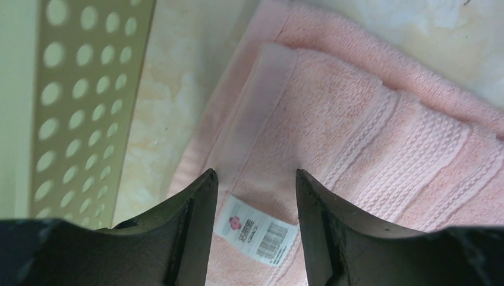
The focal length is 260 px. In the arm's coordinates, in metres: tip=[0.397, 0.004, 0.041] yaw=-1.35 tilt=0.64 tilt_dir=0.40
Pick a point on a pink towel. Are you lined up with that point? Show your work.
Pink towel: at (336, 109)
Going straight down, the gripper lands at: (257, 172)
Error right in the image ≈ 0.043 m
Error up in the image ≈ 0.038 m
Image right, in the arm's axes = (cos(yaw), sin(yaw)) = (cos(-1.35), sin(-1.35)) = (0.219, -0.976)
Image up, in the arm's axes = (-sin(yaw), cos(yaw)) = (0.976, 0.219)
Move = error right * image right + error up * image up = 0.043 * (0.219, -0.976) + 0.038 * (0.976, 0.219) = (0.047, -0.034) m
Target = tip + move = (0.397, 0.004) + (0.047, -0.034) = (0.444, -0.030) m
Distance to move = sqrt(0.047^2 + (-0.034)^2) = 0.058 m
Lined up (within 0.02 m)? 0.058 >= 0.02, so no
